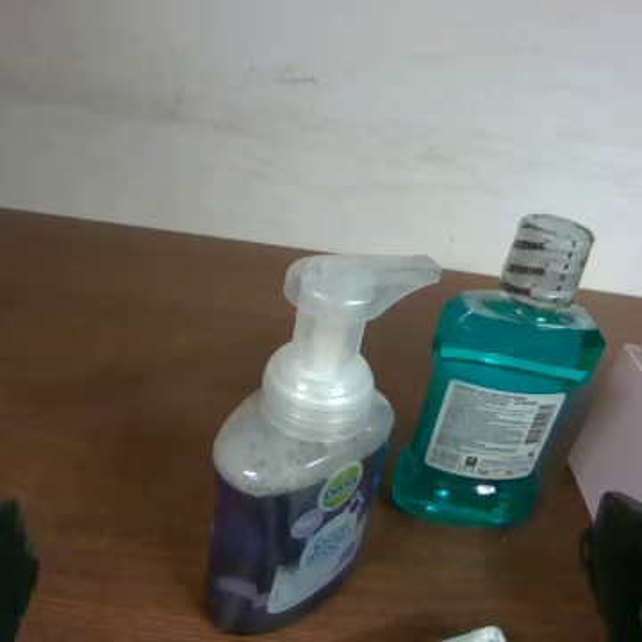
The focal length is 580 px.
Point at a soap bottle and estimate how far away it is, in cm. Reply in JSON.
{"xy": [300, 453], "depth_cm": 20.5}
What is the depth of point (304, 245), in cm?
62.3
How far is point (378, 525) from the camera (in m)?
0.316
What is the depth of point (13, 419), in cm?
34.7
